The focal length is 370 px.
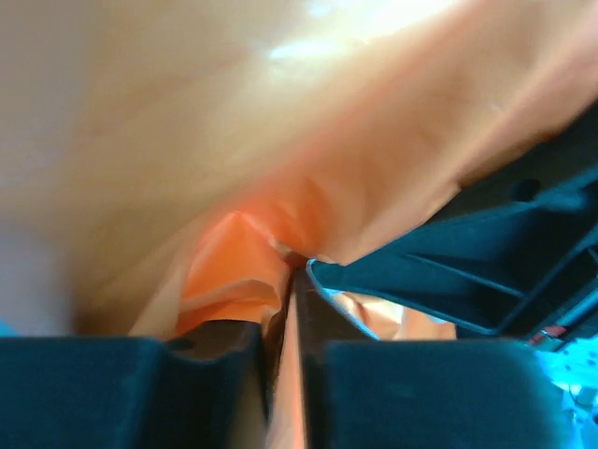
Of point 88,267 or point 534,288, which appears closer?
point 88,267

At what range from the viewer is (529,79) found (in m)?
0.11

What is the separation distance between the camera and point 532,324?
0.13 m

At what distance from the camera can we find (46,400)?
0.03m

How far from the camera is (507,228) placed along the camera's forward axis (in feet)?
0.42

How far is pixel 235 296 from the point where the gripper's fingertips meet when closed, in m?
0.04

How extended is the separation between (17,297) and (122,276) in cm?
2.3

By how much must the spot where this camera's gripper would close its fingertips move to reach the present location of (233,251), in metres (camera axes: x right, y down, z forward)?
(-0.015, -0.012, -0.036)

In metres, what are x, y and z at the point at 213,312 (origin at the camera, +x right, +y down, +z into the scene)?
(-0.024, 0.022, 0.098)

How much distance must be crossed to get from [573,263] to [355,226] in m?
0.07

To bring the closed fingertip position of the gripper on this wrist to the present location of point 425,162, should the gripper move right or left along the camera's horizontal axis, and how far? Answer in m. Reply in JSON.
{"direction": "right", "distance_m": 0.046}

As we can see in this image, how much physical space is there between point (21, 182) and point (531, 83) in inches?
5.36

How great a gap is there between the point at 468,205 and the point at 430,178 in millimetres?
16

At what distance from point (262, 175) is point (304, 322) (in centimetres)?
4.8

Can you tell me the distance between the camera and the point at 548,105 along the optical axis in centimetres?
11.2

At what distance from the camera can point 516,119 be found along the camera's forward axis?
11.4cm

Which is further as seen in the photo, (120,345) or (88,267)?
(88,267)

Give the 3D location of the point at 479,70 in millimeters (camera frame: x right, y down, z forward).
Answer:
(54, -48, 110)

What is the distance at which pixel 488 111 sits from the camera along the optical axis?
0.11m

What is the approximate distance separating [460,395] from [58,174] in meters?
0.09

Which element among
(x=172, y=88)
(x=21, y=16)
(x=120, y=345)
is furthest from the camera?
(x=172, y=88)

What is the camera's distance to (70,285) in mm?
91

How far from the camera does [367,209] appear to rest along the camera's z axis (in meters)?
0.12

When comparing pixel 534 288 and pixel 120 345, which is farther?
pixel 534 288

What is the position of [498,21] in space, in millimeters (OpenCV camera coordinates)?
(58, -61, 106)

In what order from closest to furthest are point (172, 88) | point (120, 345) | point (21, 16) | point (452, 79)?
point (120, 345) < point (21, 16) < point (172, 88) < point (452, 79)
